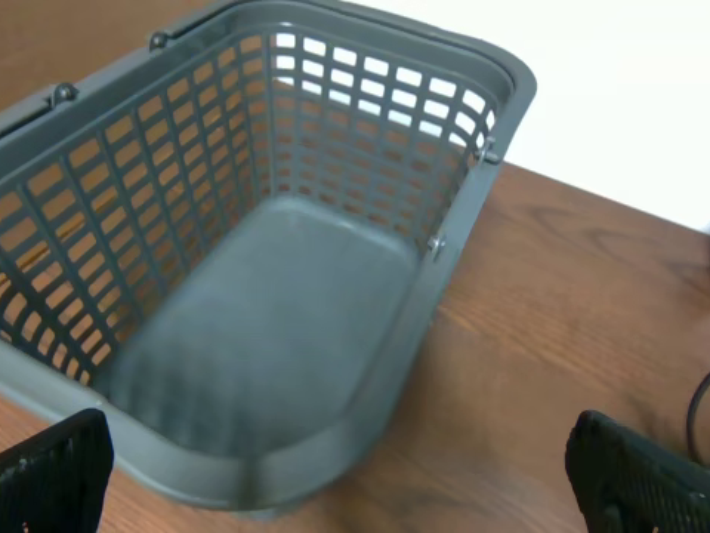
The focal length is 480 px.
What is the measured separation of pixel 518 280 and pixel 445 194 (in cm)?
17.7

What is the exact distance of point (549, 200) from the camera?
0.727 metres

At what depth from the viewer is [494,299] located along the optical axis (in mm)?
594

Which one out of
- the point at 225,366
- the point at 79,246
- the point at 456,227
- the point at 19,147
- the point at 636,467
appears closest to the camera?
the point at 636,467

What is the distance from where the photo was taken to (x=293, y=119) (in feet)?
1.844

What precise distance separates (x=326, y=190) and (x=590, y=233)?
38.0 centimetres

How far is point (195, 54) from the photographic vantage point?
432 mm

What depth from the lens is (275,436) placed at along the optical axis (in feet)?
1.461

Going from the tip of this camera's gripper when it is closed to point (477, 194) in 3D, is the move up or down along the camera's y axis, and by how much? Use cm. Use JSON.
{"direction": "up", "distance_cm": 7.9}

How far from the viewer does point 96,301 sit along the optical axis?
417 millimetres

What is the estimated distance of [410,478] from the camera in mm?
447

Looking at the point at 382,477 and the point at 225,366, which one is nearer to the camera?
the point at 382,477

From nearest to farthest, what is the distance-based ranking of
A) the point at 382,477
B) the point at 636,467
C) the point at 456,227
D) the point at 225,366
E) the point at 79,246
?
1. the point at 636,467
2. the point at 456,227
3. the point at 79,246
4. the point at 382,477
5. the point at 225,366

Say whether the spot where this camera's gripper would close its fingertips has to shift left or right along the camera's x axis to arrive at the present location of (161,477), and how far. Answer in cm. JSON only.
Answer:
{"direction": "left", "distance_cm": 6.8}

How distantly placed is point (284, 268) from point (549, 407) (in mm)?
328

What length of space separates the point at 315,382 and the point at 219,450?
0.111 m

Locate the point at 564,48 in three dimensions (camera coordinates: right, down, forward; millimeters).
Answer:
(277, -290, 644)

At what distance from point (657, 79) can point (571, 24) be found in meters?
0.128

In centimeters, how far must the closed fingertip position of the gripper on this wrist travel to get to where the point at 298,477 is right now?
9.7

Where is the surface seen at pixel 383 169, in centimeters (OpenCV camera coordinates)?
(3.3, -11.3, 56.3)

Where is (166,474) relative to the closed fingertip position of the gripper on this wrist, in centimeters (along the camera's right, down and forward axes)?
(-6.6, 4.4, 8.2)

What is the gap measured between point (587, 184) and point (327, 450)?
701 mm

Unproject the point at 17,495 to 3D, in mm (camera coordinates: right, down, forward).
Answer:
(-51, 34, 70)

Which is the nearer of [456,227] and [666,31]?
[456,227]

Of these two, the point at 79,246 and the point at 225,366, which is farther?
the point at 225,366

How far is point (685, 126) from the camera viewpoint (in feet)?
2.092

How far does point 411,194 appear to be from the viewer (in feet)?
1.841
